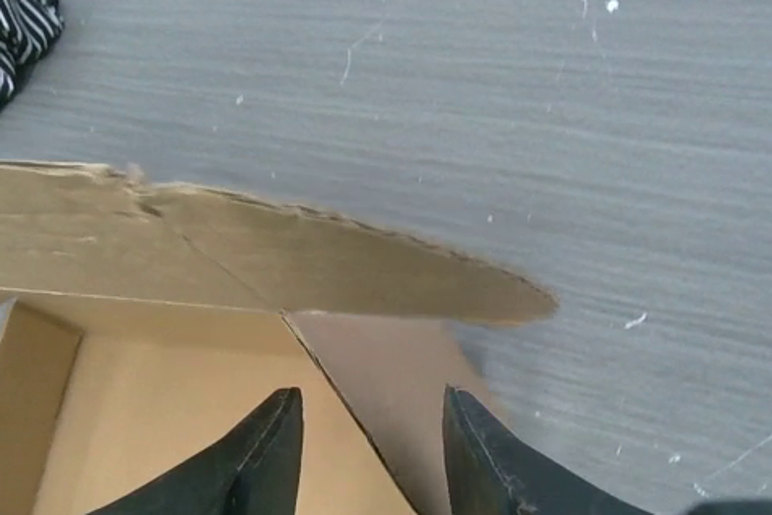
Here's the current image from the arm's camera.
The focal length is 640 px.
What's the forward offset of the cardboard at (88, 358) from the fingertips along the tool axis?
1. 167 mm
2. 332 mm
1.
how far is the cardboard off the gripper centerline, left or right?
1. 188 mm left
2. 188 mm right
1.
